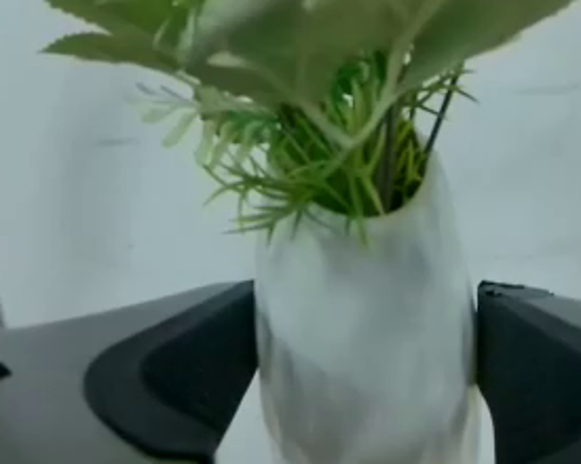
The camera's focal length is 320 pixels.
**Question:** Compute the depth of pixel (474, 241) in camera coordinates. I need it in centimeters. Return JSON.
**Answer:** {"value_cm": 22.4}

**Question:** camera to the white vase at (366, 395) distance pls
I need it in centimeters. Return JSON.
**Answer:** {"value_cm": 7.2}

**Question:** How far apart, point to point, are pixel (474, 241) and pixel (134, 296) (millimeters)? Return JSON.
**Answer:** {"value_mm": 434}

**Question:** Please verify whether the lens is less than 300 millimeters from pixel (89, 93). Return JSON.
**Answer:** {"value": false}

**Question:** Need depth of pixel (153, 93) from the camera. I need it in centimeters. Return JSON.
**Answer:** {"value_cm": 36.4}

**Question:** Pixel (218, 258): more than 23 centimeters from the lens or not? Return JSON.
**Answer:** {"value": true}

